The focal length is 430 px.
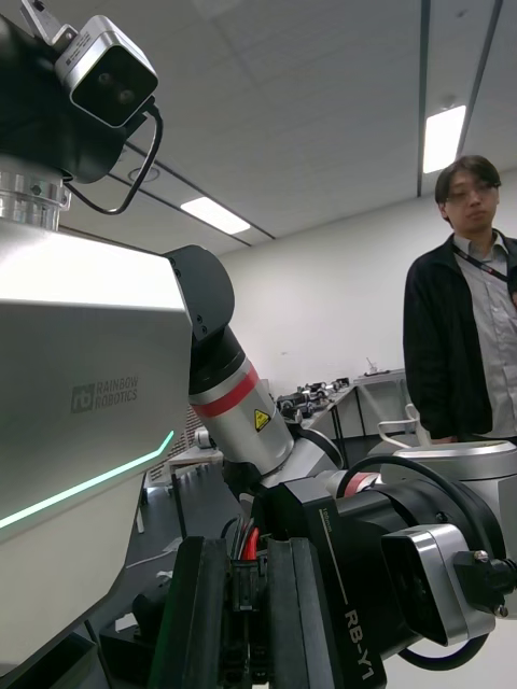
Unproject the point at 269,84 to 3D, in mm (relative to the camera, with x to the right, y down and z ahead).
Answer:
(102, -1549, 2486)

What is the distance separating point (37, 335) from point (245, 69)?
2.629m

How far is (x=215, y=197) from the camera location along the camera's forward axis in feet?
13.013

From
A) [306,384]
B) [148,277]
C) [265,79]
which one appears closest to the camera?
[148,277]

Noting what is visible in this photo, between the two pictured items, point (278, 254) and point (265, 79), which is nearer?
point (265, 79)

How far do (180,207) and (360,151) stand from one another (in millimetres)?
1699

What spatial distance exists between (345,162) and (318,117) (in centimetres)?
79.3

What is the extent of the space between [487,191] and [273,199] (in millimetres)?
3070

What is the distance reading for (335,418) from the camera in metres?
4.173

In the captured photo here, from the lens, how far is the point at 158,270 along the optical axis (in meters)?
0.319

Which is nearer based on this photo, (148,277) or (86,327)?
(86,327)

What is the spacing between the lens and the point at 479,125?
3.364 metres

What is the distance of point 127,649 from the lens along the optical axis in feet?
5.814

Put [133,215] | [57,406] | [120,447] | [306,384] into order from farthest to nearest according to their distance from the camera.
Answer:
[306,384] → [133,215] → [120,447] → [57,406]

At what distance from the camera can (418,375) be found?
140.2 cm

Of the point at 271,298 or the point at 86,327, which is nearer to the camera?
the point at 86,327

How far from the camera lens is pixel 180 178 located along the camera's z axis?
347.8 centimetres

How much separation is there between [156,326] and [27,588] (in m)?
0.169

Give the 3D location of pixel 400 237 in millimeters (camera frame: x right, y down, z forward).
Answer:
(1662, -1221, 4754)

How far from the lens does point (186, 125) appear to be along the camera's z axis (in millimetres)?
2775

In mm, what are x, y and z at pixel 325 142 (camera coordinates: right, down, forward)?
(566, -1571, 3255)

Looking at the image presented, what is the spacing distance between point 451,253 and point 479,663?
3.752ft

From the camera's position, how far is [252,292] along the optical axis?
5543mm
